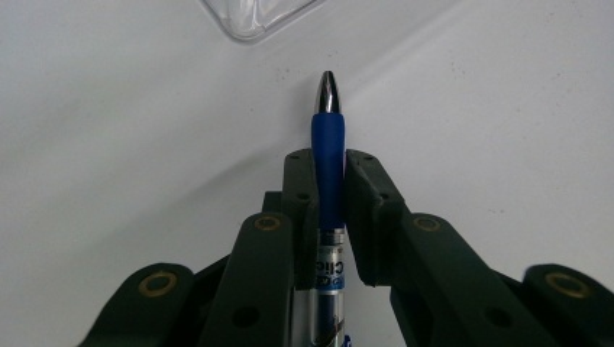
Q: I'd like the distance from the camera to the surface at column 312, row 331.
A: 9.1 cm.
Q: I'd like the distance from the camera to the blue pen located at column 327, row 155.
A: 9.5 cm.
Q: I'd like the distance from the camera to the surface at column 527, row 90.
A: 13.7 cm.
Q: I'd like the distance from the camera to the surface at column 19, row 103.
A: 9.9 cm.
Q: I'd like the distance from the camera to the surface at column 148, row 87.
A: 10.7 cm.
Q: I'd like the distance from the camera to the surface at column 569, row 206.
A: 13.3 cm.
